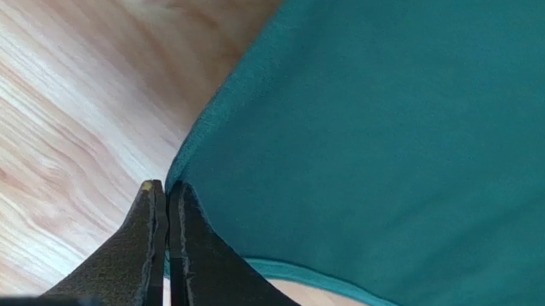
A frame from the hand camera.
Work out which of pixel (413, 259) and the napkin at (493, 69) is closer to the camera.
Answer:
The napkin at (493, 69)
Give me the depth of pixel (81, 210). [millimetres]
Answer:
Around 196 millimetres
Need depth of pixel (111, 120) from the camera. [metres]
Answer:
Around 0.17 metres
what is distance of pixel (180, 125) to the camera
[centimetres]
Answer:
Around 18 centimetres
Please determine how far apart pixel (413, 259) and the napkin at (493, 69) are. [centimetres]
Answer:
Around 11 centimetres
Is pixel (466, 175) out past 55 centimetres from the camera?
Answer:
No
